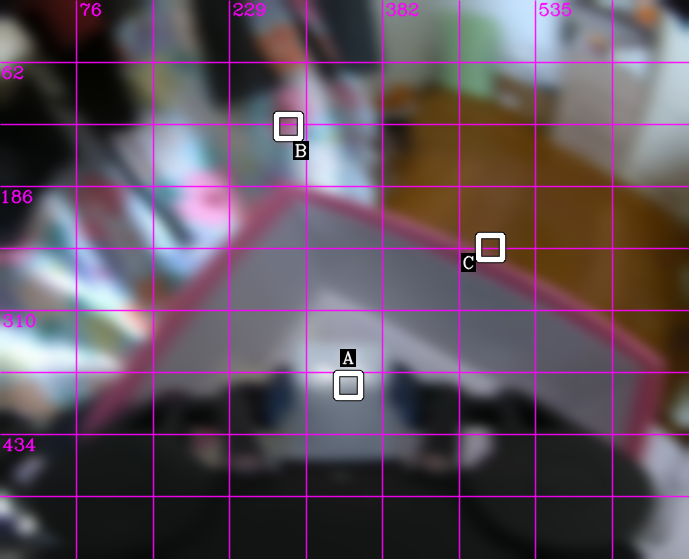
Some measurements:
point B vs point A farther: point B
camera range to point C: 42.7 in
